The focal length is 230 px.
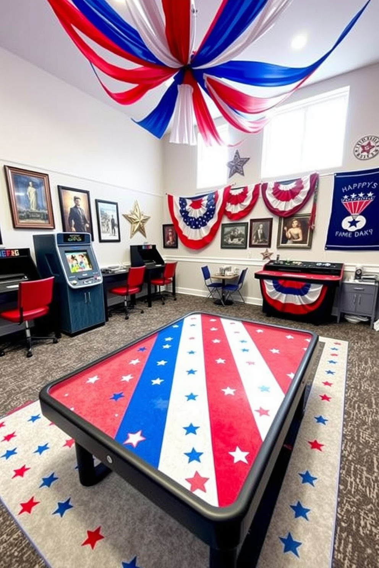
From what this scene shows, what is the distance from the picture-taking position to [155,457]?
0.93 meters

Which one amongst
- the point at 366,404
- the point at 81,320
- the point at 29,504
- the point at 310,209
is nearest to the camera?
the point at 29,504

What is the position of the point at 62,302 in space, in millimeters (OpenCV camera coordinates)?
(-1925, 274, 3543)

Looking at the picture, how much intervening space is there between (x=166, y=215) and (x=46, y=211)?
3.06m

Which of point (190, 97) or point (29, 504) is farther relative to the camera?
point (190, 97)

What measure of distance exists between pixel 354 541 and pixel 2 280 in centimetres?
417

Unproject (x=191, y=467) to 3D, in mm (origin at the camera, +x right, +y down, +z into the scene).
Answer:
(8, 695, 887)

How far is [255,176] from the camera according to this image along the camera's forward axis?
15.9 feet

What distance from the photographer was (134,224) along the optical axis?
5.47 meters

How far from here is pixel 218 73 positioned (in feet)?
7.30

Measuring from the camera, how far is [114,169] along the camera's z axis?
16.1 feet

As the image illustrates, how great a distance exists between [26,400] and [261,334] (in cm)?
224

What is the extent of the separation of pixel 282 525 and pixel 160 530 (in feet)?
2.07

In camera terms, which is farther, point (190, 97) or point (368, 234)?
point (368, 234)

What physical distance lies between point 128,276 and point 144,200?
2320 mm

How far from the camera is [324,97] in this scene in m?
4.08

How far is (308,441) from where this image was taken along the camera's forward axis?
1.72m

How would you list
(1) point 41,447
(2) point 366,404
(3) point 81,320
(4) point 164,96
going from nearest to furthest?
(1) point 41,447 → (2) point 366,404 → (4) point 164,96 → (3) point 81,320

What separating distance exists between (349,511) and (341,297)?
332 centimetres

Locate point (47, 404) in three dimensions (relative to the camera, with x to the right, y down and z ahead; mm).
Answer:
(-726, 620, 1203)

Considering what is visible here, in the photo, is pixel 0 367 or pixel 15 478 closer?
pixel 15 478

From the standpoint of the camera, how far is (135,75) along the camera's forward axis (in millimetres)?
2133

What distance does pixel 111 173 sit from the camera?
4.83m
